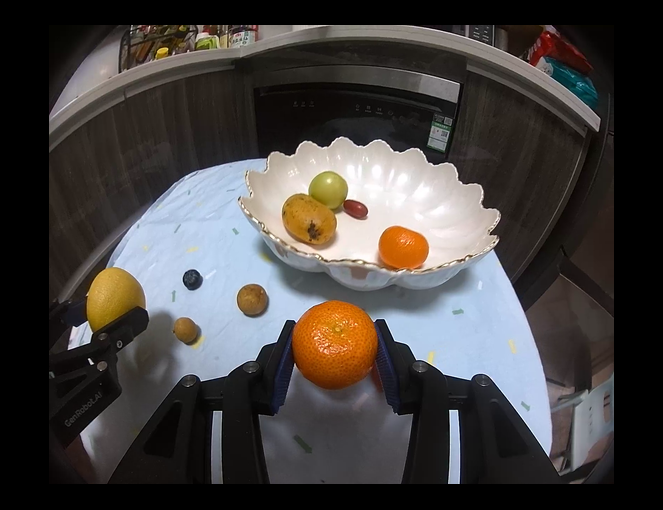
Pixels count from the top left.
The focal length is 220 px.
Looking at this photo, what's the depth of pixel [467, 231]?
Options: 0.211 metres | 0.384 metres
0.211 metres
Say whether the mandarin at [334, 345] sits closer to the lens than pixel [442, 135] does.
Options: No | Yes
Yes
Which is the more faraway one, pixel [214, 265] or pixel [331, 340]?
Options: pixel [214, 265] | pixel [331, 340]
pixel [214, 265]
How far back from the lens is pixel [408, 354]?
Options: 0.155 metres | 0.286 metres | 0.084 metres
0.084 metres
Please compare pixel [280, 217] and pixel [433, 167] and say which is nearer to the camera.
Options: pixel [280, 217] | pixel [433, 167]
pixel [280, 217]
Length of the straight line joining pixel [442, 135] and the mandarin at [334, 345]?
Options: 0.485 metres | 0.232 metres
0.485 metres
